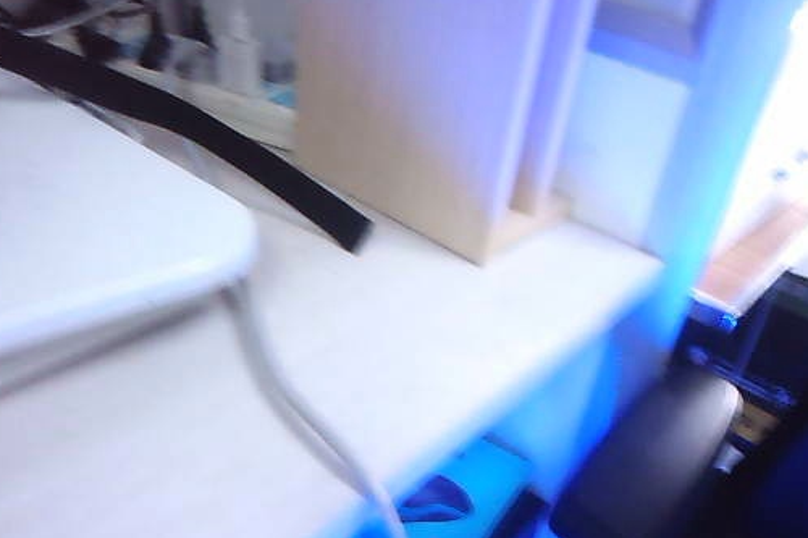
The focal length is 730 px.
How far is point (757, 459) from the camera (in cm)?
75.1
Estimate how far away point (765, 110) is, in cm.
48.5
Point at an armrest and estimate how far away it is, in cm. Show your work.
Location: (631, 496)
Endpoints: (611, 433), (695, 503)
Apparent size = sqrt((695 - 611)^2 + (503 - 433)^2) = 109 px
Actual size ≈ 7.5 cm
Depth = focal length * actual size / apparent size = 730 * 7.5 / 109 = 50.2 cm
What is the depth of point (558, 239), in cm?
56.1
